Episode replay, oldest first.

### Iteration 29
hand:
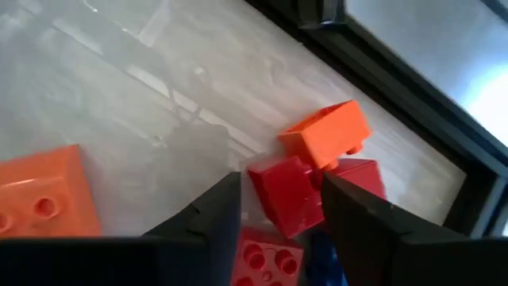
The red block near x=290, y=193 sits 7 mm from the gripper's fingertips.
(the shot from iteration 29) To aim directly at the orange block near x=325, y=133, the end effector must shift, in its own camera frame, up.

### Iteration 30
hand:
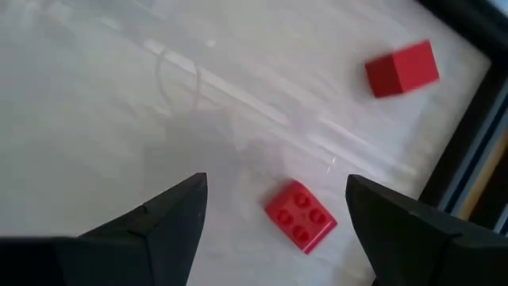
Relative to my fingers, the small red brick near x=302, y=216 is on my right.
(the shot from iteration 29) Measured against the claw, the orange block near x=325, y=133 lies right.
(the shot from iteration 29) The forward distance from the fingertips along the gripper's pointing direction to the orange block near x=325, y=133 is 14 mm.
